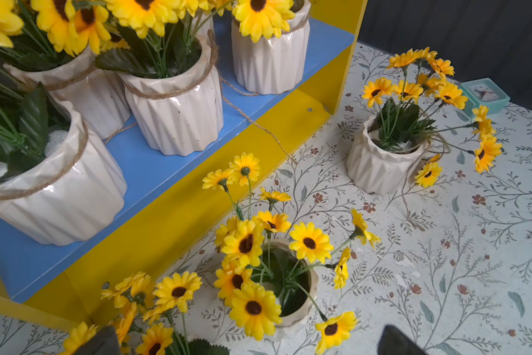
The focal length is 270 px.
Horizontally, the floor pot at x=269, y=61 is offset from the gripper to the right.
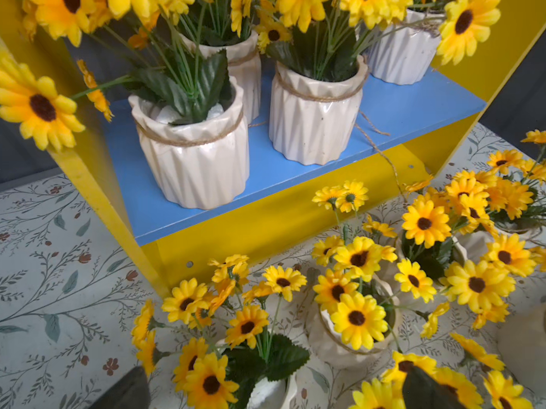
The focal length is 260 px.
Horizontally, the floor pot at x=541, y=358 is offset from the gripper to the right.
